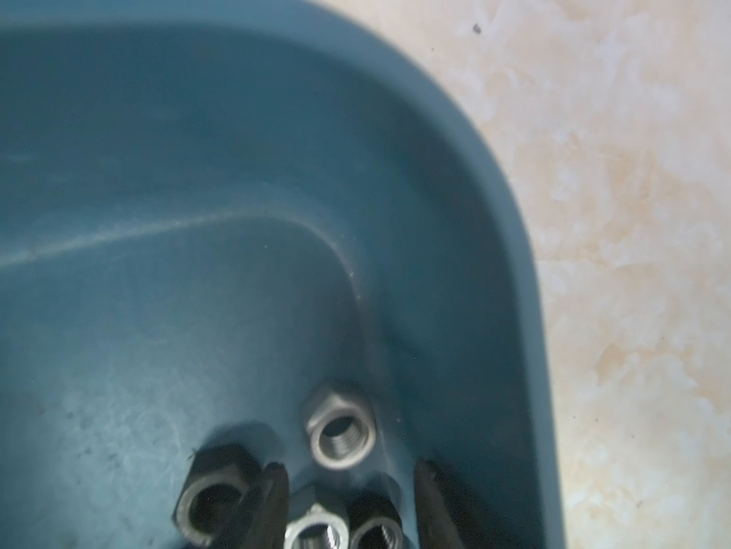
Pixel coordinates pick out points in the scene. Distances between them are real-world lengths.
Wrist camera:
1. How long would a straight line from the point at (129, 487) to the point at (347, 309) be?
9.1 centimetres.
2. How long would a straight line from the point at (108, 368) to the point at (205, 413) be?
3.2 centimetres.
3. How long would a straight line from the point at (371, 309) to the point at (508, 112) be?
9.3 centimetres.
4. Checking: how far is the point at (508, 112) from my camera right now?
13.0 centimetres.
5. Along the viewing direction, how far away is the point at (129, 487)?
9.5 centimetres.
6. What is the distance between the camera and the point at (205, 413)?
10.0 centimetres.
